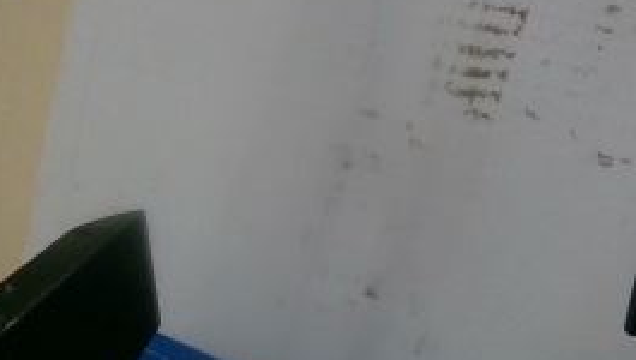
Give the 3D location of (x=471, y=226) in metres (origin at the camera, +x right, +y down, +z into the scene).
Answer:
(0.084, 0.026, 0.282)

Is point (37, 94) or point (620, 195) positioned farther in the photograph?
point (37, 94)

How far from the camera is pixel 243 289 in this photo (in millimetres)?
325

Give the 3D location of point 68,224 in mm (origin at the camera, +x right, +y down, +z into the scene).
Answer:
(-172, 31, 364)

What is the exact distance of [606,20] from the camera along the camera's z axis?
260mm

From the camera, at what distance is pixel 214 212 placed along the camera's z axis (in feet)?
1.079

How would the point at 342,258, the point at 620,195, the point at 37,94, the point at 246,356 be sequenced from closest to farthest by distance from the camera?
the point at 620,195, the point at 342,258, the point at 246,356, the point at 37,94

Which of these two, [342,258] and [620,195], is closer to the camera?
[620,195]

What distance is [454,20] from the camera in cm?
28.2

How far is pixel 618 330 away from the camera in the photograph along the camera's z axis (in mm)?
261

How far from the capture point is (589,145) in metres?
0.264

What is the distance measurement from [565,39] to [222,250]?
0.750ft

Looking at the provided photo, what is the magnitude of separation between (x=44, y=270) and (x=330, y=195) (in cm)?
23.5

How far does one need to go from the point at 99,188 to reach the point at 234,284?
0.114 meters

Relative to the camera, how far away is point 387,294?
297 millimetres

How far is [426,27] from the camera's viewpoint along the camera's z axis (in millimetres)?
287

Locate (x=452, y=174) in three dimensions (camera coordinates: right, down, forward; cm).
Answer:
(7.4, -0.3, 28.5)

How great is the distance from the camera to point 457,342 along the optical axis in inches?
11.26

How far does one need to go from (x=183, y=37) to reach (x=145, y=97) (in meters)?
0.046

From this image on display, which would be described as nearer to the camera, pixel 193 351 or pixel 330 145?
pixel 330 145

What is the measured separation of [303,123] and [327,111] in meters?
0.016

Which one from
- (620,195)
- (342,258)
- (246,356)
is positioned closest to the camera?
(620,195)

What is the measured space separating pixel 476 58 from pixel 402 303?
14.1 centimetres
